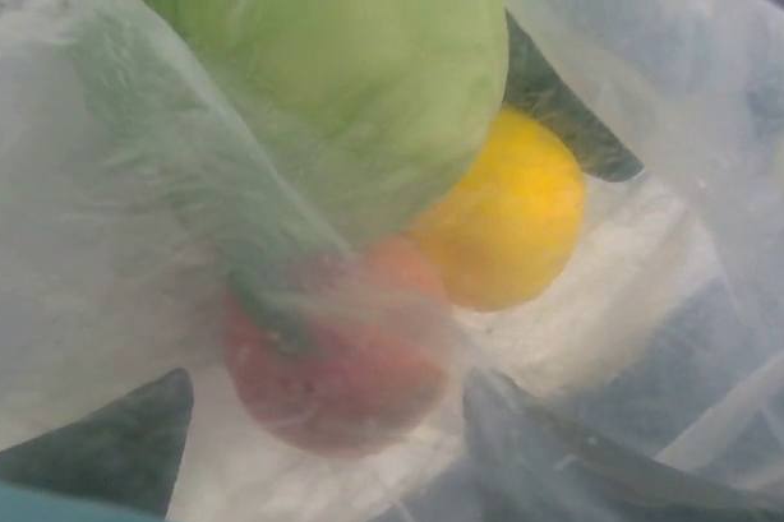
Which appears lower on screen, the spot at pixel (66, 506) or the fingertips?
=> The spot at pixel (66, 506)
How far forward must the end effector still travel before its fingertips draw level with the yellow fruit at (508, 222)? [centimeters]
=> 5.0cm
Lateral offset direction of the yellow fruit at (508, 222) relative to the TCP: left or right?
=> Right
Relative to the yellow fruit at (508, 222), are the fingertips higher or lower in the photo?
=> Lower
